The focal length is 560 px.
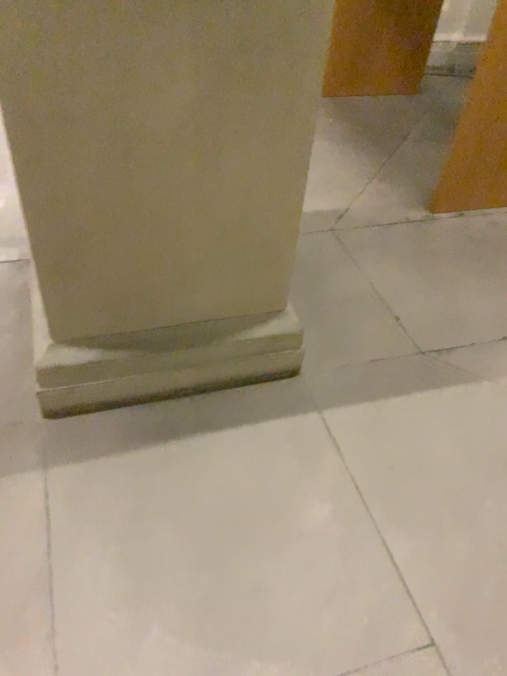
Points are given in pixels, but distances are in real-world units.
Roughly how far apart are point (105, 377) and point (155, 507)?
0.42 meters

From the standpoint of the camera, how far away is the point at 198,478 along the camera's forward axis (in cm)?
160

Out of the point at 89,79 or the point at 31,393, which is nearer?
the point at 89,79

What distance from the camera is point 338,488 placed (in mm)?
1610

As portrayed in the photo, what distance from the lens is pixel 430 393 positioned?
192 centimetres

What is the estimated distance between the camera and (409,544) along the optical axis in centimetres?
150

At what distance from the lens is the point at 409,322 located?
219 centimetres

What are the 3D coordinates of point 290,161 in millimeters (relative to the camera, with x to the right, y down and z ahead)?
(98, -439, 1449)

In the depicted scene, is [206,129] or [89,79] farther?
[206,129]

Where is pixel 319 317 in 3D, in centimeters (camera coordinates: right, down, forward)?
(26, -5, 216)

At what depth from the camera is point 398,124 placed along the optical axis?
370 cm

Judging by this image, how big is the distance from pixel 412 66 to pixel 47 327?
3.51 m

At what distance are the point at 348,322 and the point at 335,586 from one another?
40.3 inches

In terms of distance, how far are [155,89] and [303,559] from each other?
1.18 metres

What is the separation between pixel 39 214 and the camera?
4.42ft

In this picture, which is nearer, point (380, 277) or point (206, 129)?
point (206, 129)

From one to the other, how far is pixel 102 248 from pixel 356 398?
3.14 ft

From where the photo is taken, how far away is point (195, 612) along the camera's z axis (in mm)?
1321

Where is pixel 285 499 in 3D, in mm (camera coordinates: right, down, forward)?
(91, 471, 1568)

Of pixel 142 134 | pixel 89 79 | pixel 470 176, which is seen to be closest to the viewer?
pixel 89 79

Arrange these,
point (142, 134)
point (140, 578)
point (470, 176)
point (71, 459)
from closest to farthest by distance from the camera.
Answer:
point (142, 134), point (140, 578), point (71, 459), point (470, 176)

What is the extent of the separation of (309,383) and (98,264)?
32.1 inches

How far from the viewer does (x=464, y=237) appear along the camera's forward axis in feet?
8.87
